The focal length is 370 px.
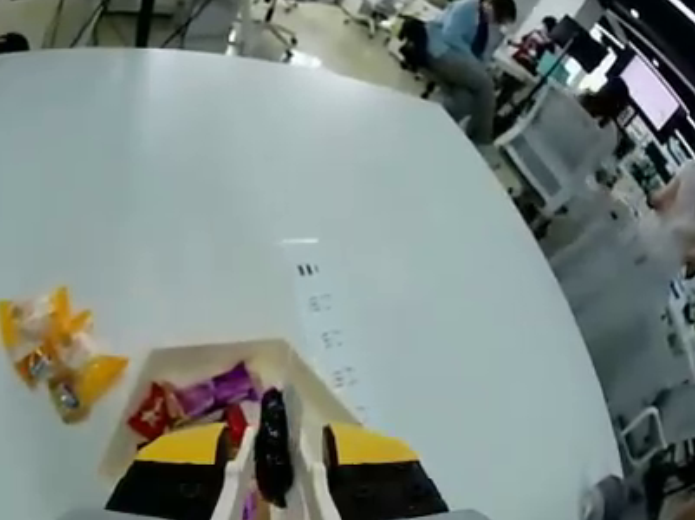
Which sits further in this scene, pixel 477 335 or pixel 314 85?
pixel 314 85

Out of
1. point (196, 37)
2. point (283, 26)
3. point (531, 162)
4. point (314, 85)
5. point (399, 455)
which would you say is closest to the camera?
point (399, 455)

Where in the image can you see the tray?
(288,356)

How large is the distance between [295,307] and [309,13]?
3.936 m

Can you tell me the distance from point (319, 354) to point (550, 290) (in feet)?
1.801

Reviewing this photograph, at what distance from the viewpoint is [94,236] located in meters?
0.302

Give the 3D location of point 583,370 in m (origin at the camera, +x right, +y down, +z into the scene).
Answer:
(0.479, 0.213, 0.598)

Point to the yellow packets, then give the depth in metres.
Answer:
(54, 356), 0.218 metres

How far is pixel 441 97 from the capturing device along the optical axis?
214.6 cm

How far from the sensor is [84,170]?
333 millimetres

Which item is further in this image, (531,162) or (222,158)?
(531,162)

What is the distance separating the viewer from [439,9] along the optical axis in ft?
9.948

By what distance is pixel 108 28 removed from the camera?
1733mm

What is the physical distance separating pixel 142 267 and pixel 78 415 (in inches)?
6.14

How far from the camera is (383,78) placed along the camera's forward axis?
2876mm

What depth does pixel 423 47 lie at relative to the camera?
2001mm

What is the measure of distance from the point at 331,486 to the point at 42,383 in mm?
282

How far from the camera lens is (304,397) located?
1.025ft

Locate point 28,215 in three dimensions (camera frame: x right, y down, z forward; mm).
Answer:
(-325, -46, 272)

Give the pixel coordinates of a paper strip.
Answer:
[323, 321]
